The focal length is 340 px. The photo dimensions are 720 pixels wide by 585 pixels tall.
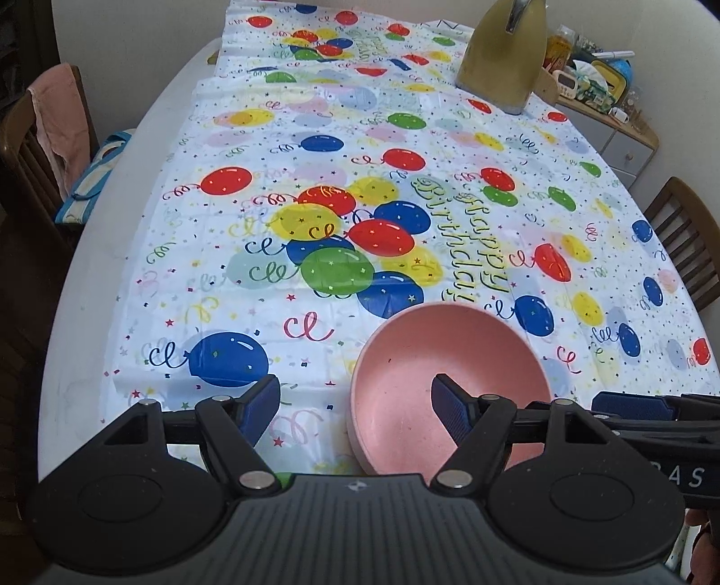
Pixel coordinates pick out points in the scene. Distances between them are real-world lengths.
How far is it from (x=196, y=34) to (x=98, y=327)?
0.788 metres

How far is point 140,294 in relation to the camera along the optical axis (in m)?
0.207

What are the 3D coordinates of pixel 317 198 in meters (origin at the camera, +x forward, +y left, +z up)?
(0.281, 0.033, 0.087)

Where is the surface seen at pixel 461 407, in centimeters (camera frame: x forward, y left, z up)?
(10.7, -3.6, -3.7)

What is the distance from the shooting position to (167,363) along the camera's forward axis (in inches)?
7.35

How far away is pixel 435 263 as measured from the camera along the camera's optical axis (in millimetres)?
262

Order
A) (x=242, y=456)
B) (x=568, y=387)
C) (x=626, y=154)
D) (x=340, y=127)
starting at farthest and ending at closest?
(x=626, y=154)
(x=340, y=127)
(x=568, y=387)
(x=242, y=456)

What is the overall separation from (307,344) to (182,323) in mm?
86

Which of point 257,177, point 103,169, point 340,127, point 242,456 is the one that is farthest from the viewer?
point 103,169

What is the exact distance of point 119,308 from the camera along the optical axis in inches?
7.82

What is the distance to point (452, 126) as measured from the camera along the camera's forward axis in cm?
39.7

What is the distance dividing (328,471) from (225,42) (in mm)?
630

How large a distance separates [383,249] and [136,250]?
200 millimetres

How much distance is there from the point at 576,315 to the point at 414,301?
16.1 centimetres

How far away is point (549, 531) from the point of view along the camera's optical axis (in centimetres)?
4.0

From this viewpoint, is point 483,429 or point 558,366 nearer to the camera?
point 483,429

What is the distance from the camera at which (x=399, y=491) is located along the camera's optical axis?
56mm

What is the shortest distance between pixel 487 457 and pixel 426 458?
5.05 inches

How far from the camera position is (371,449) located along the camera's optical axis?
0.175 metres

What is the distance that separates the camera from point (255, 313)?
0.215 meters

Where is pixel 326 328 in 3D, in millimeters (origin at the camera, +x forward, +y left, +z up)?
(219, 19, -18)

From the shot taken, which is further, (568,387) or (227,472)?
(568,387)

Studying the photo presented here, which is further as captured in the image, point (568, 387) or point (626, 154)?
point (626, 154)
